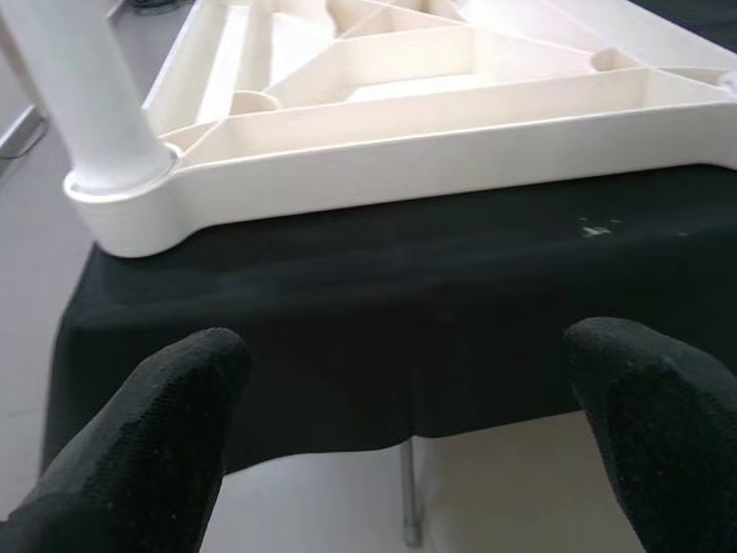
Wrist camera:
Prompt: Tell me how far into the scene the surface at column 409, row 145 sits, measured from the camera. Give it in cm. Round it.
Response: 23 cm

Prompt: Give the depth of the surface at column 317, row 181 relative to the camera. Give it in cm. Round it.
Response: 23 cm

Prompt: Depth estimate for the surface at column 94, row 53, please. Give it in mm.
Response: 182 mm

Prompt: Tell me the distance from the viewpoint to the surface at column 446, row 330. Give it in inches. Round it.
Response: 9 in

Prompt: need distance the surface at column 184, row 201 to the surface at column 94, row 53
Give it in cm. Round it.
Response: 7 cm

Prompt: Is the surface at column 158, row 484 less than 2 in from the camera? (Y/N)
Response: N

